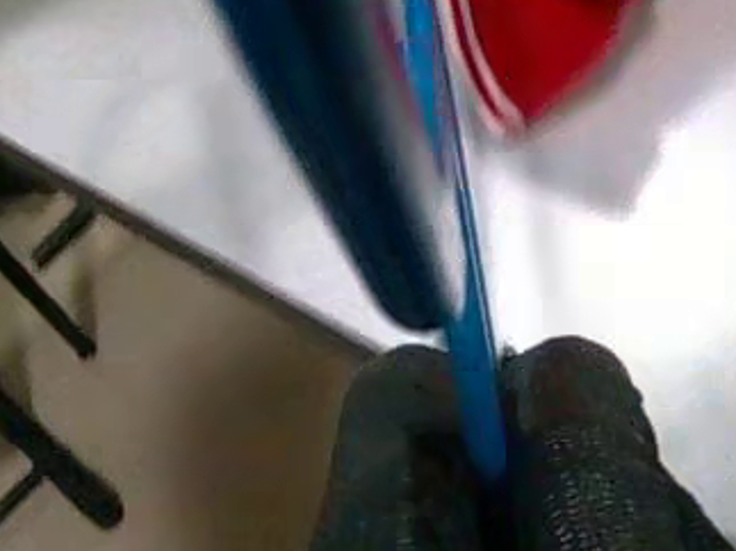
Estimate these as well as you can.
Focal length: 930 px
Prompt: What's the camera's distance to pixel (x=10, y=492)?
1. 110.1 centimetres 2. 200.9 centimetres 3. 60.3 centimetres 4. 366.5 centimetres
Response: 1.

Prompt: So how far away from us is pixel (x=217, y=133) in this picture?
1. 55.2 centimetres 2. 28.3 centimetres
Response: 2.

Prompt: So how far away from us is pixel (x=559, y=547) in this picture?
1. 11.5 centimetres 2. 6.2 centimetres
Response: 2.

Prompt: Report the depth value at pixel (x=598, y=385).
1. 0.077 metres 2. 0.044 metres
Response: 1.

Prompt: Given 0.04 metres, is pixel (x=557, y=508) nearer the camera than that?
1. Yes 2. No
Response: 2.

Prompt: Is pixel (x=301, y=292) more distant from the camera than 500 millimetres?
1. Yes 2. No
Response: 2.

